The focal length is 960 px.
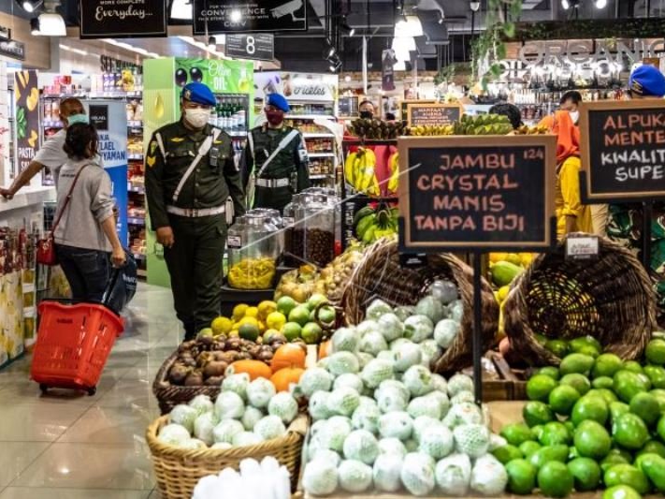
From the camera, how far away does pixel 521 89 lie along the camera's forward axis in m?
16.4

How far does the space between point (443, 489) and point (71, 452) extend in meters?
3.15

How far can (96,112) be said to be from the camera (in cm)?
966

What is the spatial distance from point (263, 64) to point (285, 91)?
9461 millimetres

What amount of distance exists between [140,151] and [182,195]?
16.4ft

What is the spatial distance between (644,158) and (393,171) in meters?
3.15

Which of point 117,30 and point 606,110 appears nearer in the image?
point 606,110

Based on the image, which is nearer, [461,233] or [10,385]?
[461,233]

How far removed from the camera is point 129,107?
36.5 ft

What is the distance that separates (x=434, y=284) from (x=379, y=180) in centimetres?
303

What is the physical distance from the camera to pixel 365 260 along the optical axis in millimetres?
3379

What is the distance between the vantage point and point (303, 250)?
245 inches

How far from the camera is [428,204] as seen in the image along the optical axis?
9.15 ft

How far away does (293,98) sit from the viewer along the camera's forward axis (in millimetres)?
15521

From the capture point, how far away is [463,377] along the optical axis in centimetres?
297

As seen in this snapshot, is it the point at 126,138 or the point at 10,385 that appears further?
the point at 126,138

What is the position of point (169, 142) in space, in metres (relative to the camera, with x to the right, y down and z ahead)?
(-1.09, -0.71, 6.42)

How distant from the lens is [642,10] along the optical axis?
78.4ft

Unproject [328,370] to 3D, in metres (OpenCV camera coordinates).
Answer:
(-0.01, 0.37, 2.94)

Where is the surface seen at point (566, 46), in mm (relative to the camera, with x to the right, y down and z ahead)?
(3011, -2614, 12357)

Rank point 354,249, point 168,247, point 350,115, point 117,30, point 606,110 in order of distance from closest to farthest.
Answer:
point 606,110
point 354,249
point 168,247
point 117,30
point 350,115

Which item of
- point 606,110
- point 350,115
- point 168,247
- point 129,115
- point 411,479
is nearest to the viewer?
point 411,479

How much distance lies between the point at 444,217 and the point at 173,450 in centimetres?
103
